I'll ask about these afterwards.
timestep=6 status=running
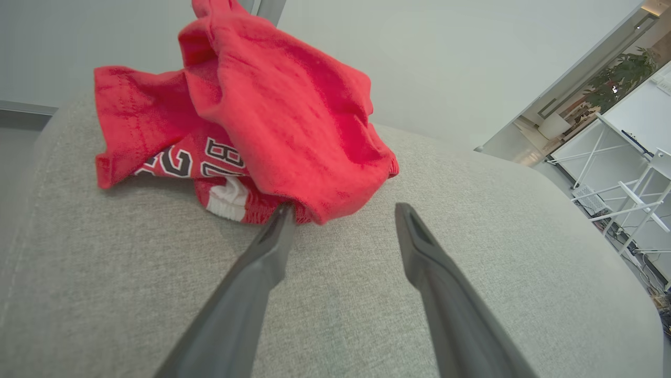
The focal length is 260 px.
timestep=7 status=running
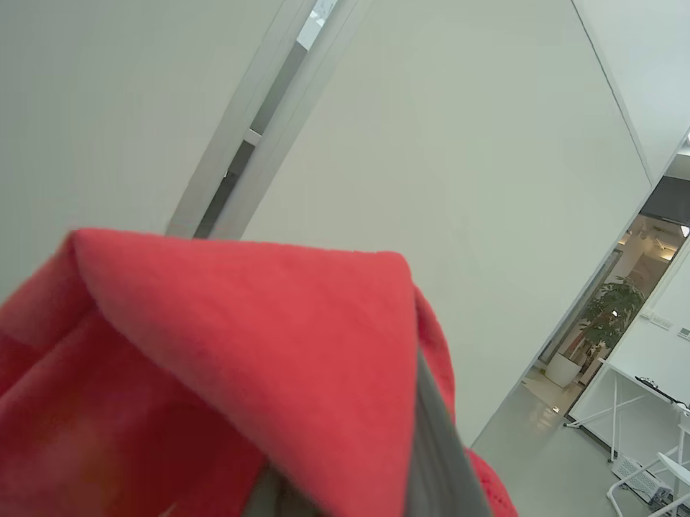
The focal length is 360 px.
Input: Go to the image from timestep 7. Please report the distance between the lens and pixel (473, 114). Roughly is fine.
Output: From where the picture was taken, pixel (473, 114) is about 59 centimeters away.
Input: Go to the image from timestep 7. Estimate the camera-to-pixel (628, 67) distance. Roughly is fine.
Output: Pixel (628, 67) sits 72 centimeters from the camera.
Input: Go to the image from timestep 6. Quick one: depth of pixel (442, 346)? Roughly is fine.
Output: The camera is separated from pixel (442, 346) by 6 centimeters.
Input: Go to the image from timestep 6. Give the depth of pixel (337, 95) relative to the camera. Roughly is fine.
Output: Seen from the camera, pixel (337, 95) lies at a depth of 13 centimeters.
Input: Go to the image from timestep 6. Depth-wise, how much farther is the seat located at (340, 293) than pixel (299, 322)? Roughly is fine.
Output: Relative to pixel (299, 322), the seat located at (340, 293) is further back by 2 centimeters.
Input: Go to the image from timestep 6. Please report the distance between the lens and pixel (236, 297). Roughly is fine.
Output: Along the camera's viewing axis, pixel (236, 297) is 7 centimeters out.
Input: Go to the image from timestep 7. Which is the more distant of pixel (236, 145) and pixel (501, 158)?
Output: Measured from the camera, the farther of pixel (236, 145) and pixel (501, 158) is pixel (501, 158).
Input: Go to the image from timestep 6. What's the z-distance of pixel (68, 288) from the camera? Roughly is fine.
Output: The distance from the camera to pixel (68, 288) is 11 centimeters.
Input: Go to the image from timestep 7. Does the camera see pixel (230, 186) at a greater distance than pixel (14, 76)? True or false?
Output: true
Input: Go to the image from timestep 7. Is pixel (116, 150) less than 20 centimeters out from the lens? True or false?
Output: false
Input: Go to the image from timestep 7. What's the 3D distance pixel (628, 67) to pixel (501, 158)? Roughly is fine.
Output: The real-world distance between pixel (628, 67) and pixel (501, 158) is approximately 39 centimeters.
